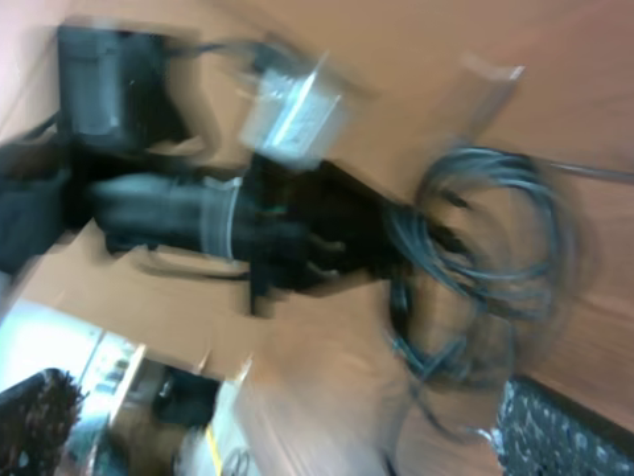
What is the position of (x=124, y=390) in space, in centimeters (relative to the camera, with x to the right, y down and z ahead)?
(-165.3, 131.1, 358.8)

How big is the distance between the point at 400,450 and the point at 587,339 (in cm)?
23.5

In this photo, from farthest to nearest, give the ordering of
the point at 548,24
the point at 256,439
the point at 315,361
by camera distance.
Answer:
the point at 256,439 > the point at 315,361 > the point at 548,24

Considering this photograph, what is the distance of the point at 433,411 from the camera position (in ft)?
1.541

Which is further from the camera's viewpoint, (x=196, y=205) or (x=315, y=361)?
(x=315, y=361)

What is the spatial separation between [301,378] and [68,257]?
1.749 feet

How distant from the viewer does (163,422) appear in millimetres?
3690

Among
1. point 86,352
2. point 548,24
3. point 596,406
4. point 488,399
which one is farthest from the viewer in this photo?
point 86,352

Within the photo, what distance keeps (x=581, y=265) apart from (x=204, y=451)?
3.746 metres

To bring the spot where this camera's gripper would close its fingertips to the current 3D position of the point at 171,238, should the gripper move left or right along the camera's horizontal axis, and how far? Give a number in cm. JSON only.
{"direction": "left", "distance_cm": 7.8}

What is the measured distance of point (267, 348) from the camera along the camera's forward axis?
3.097 ft

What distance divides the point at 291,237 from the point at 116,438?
4125 mm

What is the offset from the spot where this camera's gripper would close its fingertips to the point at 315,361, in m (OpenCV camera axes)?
(0.001, 0.178, 0.644)

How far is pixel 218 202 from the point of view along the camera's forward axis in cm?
22.9

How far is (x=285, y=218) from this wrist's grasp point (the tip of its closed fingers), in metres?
0.126

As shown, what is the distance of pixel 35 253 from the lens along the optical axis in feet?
0.754

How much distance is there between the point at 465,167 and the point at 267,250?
0.330ft

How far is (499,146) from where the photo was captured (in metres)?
0.554

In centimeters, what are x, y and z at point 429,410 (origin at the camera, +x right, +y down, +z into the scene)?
(12.2, 18.8, 47.4)

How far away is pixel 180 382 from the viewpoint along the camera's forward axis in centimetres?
364.4

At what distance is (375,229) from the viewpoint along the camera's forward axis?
0.231m

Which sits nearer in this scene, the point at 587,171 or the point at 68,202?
the point at 68,202

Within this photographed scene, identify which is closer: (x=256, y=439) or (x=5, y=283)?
(x=5, y=283)

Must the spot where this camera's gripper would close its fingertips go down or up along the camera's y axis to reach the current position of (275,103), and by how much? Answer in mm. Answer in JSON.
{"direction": "up", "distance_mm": 95}

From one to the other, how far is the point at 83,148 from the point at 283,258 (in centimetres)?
13.0

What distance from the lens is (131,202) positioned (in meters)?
0.237

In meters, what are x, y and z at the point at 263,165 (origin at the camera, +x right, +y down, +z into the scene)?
(-0.029, -0.039, 0.230)
